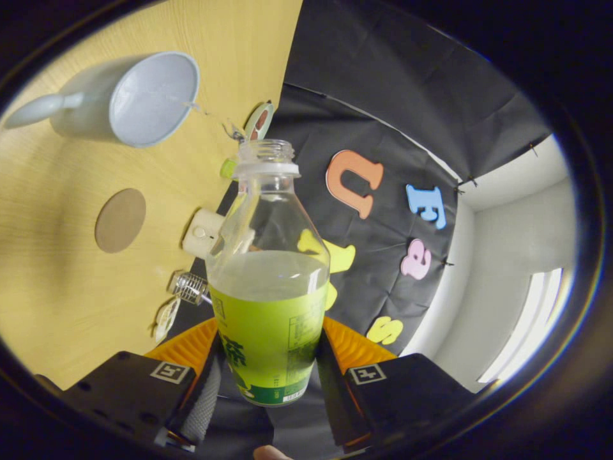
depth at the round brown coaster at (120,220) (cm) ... 23
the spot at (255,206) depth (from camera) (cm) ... 9
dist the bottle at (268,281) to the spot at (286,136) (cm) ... 90
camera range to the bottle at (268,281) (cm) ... 8
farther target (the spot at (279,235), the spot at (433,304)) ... spot at (433,304)
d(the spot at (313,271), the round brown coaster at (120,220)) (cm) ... 34
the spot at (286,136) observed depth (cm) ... 83
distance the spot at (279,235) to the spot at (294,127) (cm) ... 93
